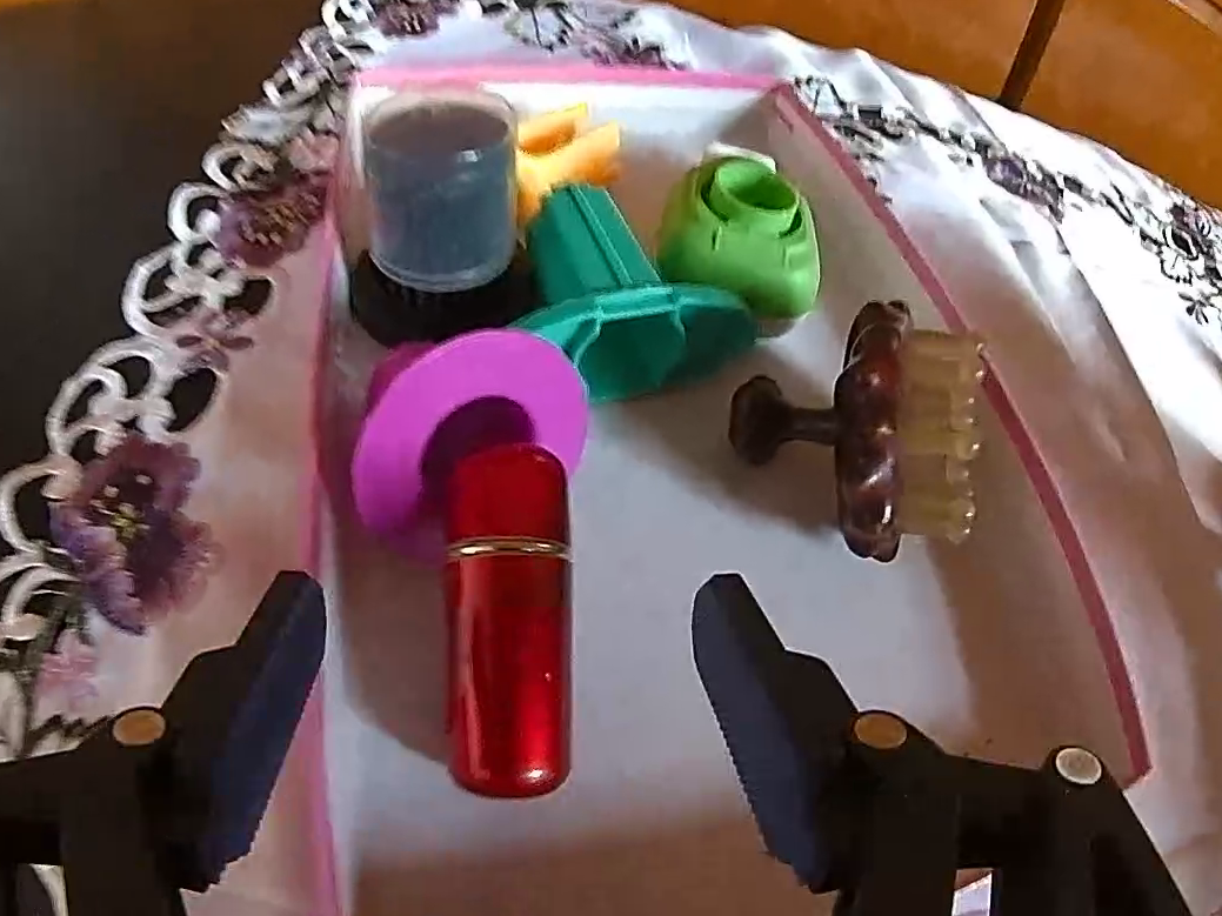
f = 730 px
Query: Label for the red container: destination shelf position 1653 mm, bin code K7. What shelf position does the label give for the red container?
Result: 1653 mm
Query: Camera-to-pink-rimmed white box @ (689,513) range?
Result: 18.4 centimetres.
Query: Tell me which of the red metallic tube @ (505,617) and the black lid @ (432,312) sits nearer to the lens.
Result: The red metallic tube.
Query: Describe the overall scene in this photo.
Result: A shallow white box with a pink rim sits on a floral-patterned cloth and holds a mix of colourful plastic items, a shiny red container and a brush. Two dark gripper fingers reach in from the bottom of the view.
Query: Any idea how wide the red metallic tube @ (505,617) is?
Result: 2.5 centimetres.
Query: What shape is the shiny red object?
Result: It is a cylinder with a rounded end.
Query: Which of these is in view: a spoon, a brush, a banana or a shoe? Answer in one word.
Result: Brush
